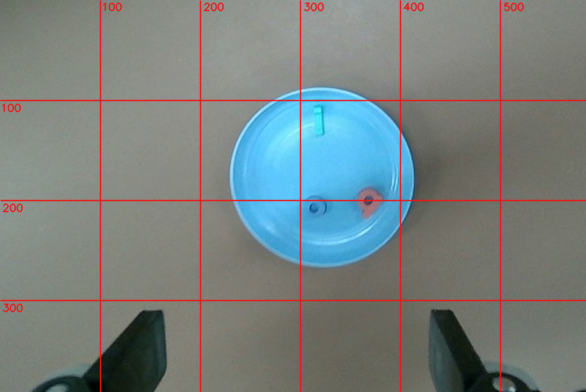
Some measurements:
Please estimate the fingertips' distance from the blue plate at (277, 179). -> 0.342m
